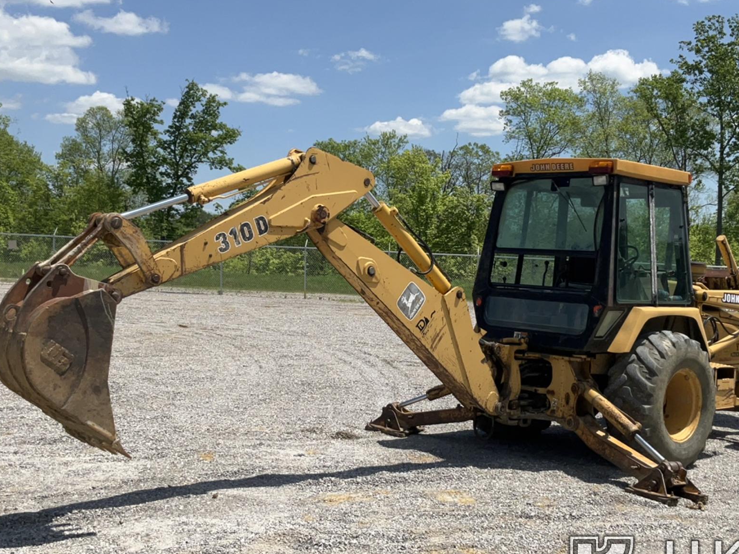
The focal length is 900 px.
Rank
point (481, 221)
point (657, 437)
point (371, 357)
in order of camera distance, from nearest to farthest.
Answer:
point (657, 437) → point (371, 357) → point (481, 221)

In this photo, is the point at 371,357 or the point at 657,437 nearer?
the point at 657,437

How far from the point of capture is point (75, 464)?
7320 mm

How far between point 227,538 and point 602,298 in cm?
363

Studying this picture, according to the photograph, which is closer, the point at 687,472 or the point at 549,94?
the point at 687,472

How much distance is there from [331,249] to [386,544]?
2312 mm

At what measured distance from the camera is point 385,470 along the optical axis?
7274 millimetres

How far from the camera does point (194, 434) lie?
8700 mm

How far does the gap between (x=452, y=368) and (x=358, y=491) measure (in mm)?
1416

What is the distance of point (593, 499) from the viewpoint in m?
6.53

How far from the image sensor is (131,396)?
1064 centimetres

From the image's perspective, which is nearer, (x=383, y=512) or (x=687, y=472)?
(x=383, y=512)

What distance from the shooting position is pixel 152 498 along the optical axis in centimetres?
629

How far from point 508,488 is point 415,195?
3940cm

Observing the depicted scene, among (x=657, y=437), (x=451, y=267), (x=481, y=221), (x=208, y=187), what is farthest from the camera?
(x=481, y=221)

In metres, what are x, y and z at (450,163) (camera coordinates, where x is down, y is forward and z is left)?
(-8.40, 66.87, -5.98)

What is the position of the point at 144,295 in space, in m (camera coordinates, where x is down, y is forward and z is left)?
(0.56, 27.25, 6.70)

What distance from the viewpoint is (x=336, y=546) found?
5360mm

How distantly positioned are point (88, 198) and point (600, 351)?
57305mm

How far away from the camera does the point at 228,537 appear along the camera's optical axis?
5.42 meters

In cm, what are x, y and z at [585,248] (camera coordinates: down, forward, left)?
(-24, 761, -184)

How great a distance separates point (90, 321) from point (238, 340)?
1173cm

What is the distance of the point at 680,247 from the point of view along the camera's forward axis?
26.3 feet
